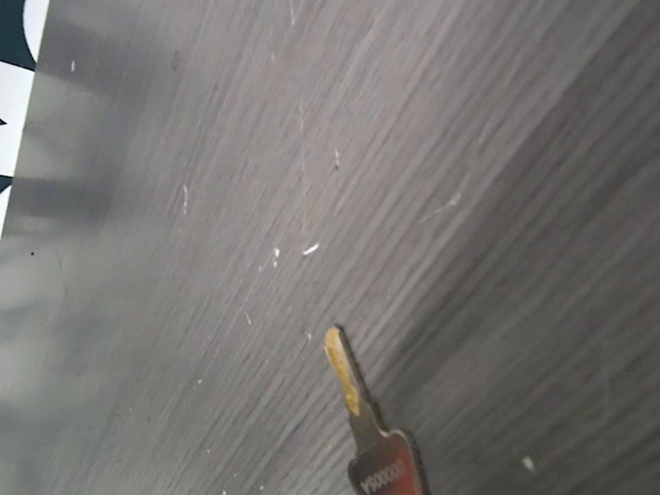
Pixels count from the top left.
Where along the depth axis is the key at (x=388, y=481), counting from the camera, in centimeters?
11.1cm

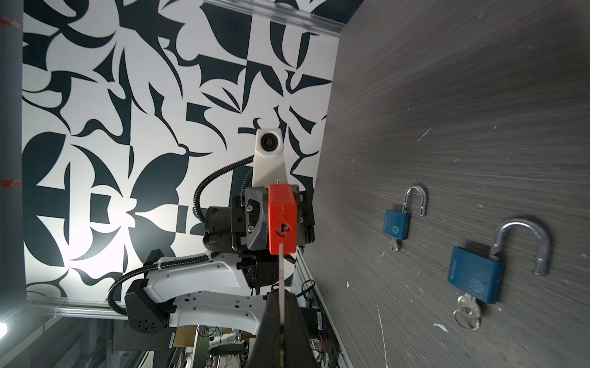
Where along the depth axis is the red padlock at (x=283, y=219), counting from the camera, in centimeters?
14.4cm

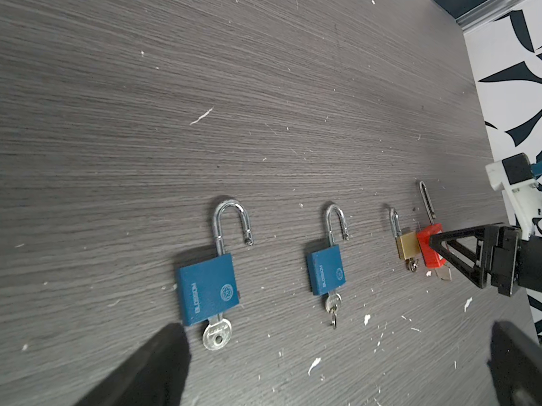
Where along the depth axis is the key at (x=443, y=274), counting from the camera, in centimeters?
42.6cm

